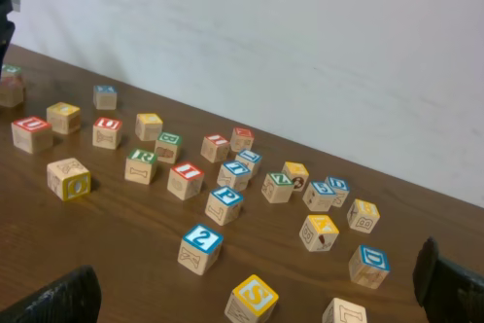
To move the butterfly block at x=369, y=269 off the picture by the shortest route, should it be slid right or left?
Answer: right
Making a two-panel strip of the butterfly block at x=369, y=269 and the cube at x=67, y=173 arranged as they are in the photo, which panel goes on the left, the cube at x=67, y=173 or the butterfly block at x=369, y=269?
Answer: the cube
Suppose a hand presses on the camera-view left side of the cube at x=67, y=173 and shoves it sideways; will the cube at x=67, y=173 go away from the gripper or toward the gripper?
Answer: toward the gripper
